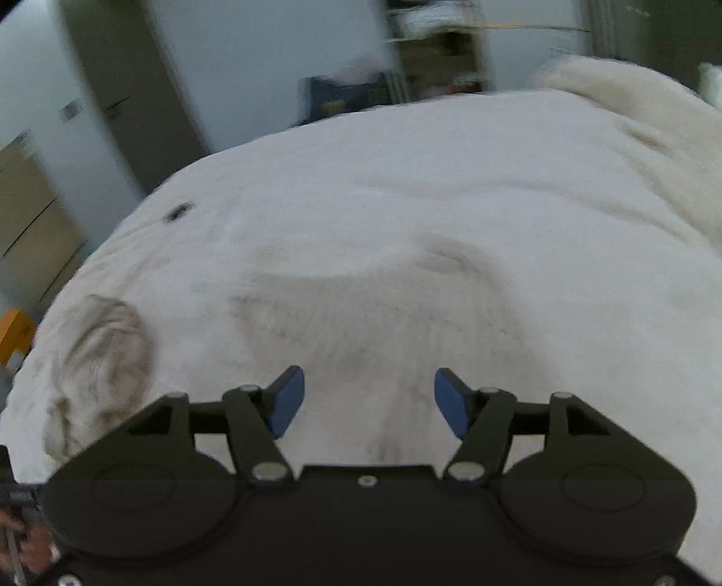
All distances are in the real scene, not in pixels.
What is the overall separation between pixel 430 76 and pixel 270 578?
5.737 ft

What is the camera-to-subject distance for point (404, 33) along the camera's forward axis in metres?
1.19

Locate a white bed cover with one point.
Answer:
[406,189]

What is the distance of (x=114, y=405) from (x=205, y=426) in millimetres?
362

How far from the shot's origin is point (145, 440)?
57mm

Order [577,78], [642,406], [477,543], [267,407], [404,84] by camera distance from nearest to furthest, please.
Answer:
[477,543]
[267,407]
[642,406]
[577,78]
[404,84]

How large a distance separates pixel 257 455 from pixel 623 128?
79.1 cm

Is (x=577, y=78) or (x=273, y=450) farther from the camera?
(x=577, y=78)

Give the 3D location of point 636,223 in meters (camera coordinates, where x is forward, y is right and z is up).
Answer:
(0.339, 0.364, 0.105)

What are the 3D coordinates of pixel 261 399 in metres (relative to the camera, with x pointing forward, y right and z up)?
(0.096, -0.033, -0.030)

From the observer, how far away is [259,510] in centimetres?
4.4

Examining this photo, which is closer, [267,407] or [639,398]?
[267,407]

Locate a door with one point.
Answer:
(135, 90)

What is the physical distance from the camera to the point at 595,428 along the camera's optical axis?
67 mm

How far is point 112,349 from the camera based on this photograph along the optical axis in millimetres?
326

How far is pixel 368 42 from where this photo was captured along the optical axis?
1354 millimetres

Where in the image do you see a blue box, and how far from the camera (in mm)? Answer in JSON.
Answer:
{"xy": [347, 97], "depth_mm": 1431}

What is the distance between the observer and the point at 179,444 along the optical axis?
2.31 inches

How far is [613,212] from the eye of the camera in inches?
14.34

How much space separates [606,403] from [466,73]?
1.58m
